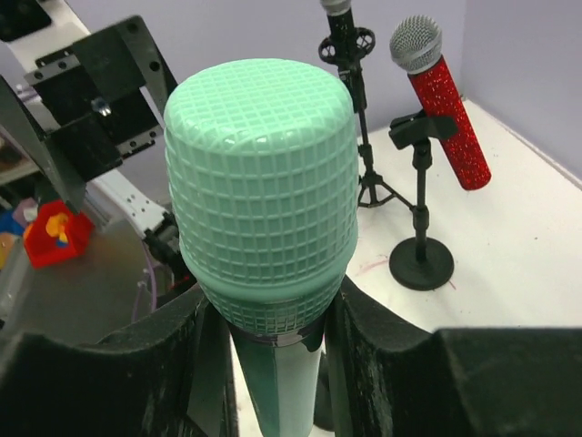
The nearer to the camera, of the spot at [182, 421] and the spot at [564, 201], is the spot at [182, 421].
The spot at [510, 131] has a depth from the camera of 81.1 cm.
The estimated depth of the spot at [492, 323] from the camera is 54.4 cm.
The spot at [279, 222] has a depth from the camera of 7.0 cm.
